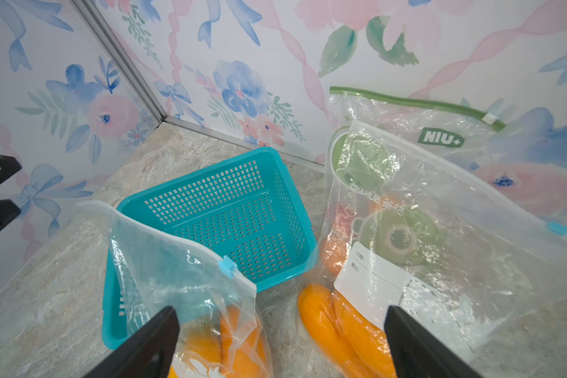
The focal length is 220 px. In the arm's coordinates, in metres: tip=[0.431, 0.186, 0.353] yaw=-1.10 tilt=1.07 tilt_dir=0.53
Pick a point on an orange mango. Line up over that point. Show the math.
Orange mango: at (316, 309)
Going straight down, the gripper lands at: (307, 343)
Gap right in the picture ≈ 0.019 m
Gap up in the picture ≈ 0.039 m
Picture right, in the arm's axes = (cos(yaw), sin(yaw)) = (cos(-1.10), sin(-1.10)) = (0.454, -0.891)
Picture up, in the arm's axes = (-sin(yaw), cos(yaw)) = (0.891, 0.454)
Move = gap right · picture right + gap up · picture up = 0.019 · (0.454, -0.891) + 0.039 · (0.891, 0.454) = (0.043, 0.001) m
New position = tip + move = (0.431, 0.186) + (0.043, 0.001) = (0.474, 0.187) m
Distance to move = √(0.043² + 0.001²) = 0.043 m
Lined up before moving (within 0.02 m)? 0.043 ≥ 0.02, so no
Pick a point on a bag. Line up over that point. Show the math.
Bag: at (428, 243)
Going straight down, the gripper lands at: (307, 343)
Gap right in the picture ≈ 0.154 m
Gap up in the picture ≈ 0.089 m
Picture right, in the arm's axes = (cos(yaw), sin(yaw)) = (cos(-1.10), sin(-1.10)) = (0.454, -0.891)
Picture up, in the arm's axes = (-sin(yaw), cos(yaw)) = (0.891, 0.454)
Move = gap right · picture right + gap up · picture up = 0.154 · (0.454, -0.891) + 0.089 · (0.891, 0.454) = (0.149, -0.097) m
New position = tip + move = (0.431, 0.186) + (0.149, -0.097) = (0.580, 0.089) m
Distance to move = √(0.149² + (-0.097)²) = 0.178 m
Lined up before moving (within 0.02 m)? 0.178 ≥ 0.02, so no
